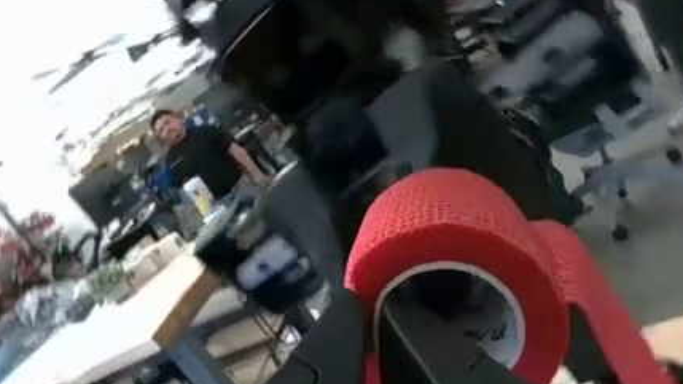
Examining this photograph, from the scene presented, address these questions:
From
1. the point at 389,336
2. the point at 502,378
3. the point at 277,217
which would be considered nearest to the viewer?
the point at 502,378

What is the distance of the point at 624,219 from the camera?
2.38 m

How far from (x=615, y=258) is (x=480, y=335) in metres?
2.38

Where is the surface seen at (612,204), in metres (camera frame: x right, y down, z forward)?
(1.316, 0.065, 2.538)

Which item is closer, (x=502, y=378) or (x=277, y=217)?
(x=502, y=378)

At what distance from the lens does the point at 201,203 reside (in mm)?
2870

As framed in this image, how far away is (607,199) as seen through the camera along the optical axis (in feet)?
8.54

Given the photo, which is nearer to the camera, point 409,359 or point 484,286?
point 409,359

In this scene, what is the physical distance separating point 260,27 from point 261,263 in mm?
94

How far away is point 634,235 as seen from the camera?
2257 millimetres

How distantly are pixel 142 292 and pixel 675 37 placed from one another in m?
2.72

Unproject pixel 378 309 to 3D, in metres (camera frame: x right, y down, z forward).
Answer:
(0.007, 0.022, 0.097)

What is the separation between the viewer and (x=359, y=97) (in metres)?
0.20

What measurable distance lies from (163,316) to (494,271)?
4.597 feet

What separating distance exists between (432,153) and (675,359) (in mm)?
696

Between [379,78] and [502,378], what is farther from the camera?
[379,78]

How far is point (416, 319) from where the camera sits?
8.6cm

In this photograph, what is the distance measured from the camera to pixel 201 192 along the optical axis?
290.4 cm

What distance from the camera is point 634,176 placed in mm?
2647

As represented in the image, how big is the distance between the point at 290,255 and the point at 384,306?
0.383 feet

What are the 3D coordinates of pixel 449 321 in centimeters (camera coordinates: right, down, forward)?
(2.3, 2.7, 10.8)

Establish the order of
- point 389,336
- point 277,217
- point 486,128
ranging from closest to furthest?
1. point 389,336
2. point 486,128
3. point 277,217

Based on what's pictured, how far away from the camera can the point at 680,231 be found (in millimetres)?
2110
